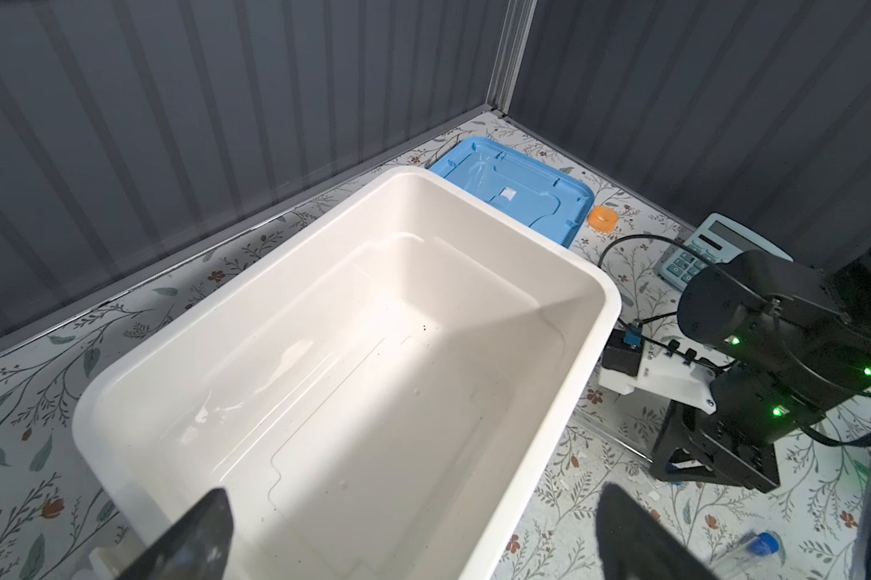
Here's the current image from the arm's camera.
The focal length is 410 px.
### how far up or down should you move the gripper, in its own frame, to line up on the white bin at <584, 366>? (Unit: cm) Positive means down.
8.8

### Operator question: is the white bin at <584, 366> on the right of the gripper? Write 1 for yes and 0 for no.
1

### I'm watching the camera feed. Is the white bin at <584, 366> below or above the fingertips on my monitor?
above

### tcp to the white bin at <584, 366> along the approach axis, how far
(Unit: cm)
16.1

